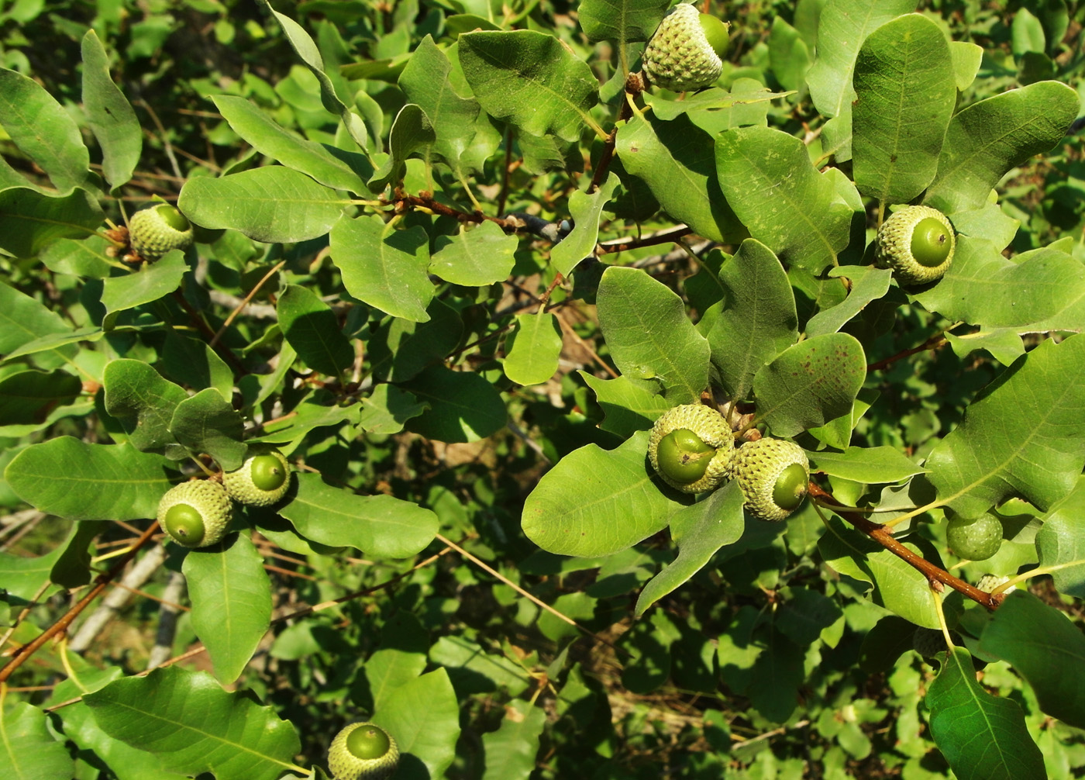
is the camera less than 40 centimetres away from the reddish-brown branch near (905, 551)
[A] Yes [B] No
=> [A]
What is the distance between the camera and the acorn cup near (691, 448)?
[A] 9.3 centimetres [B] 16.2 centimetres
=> [B]
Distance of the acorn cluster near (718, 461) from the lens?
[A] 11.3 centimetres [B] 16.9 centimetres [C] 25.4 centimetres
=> [B]
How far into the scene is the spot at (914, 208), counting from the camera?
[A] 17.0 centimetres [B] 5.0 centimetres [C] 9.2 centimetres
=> [A]
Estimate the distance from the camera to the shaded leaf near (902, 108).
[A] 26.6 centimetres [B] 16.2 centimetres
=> [B]
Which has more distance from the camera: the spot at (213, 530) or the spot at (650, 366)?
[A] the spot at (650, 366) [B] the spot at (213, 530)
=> [B]
